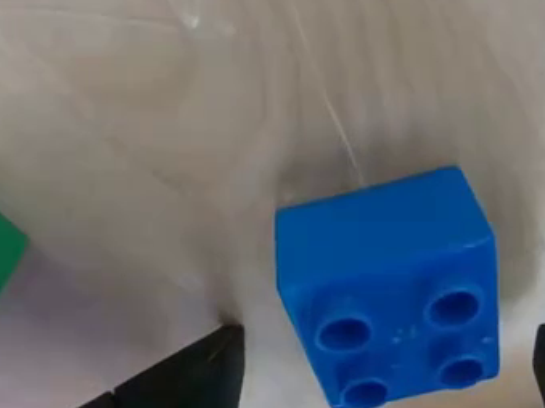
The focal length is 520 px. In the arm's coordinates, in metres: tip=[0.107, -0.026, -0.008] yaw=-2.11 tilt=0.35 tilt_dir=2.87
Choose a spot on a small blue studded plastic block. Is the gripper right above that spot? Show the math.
Small blue studded plastic block: pixel (391, 286)
Where the gripper would land: (385, 344)
Error right in the image ≈ -0.004 m
Error up in the image ≈ 0.029 m
Image right, in the arm's axes = (cos(yaw), sin(yaw)) = (cos(-2.11), sin(-2.11)) = (-0.513, -0.858)
Image up, in the arm's axes = (-sin(yaw), cos(yaw)) = (0.858, -0.513)
Move = error right * image right + error up * image up = -0.004 * (-0.513, -0.858) + 0.029 * (0.858, -0.513) = (0.027, -0.011) m
New position = tip + move = (0.107, -0.026) + (0.027, -0.011) = (0.134, -0.037) m
Length of the move = sqrt(0.027^2 + (-0.011)^2) = 0.029 m
Lined up (within 0.02 m)? 0.029 >= 0.02, so no
